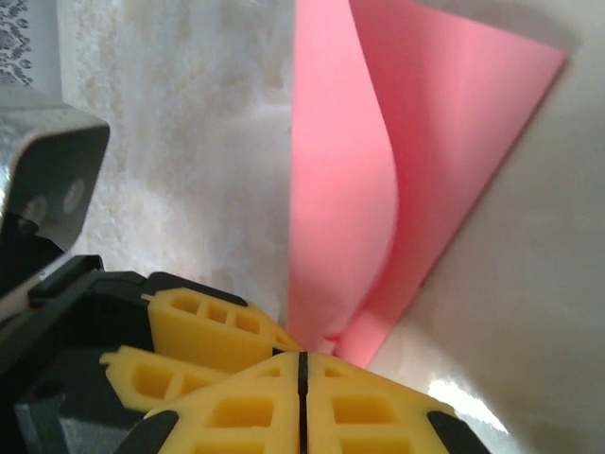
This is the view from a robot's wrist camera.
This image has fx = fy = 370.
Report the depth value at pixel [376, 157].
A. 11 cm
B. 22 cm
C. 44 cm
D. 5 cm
A. 11 cm
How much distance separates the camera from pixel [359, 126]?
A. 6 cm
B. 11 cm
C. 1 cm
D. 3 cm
B. 11 cm
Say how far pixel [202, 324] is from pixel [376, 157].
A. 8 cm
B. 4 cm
A. 8 cm
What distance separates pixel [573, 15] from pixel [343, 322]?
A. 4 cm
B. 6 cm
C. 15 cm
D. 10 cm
D. 10 cm
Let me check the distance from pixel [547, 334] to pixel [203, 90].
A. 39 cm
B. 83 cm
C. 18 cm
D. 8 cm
C. 18 cm
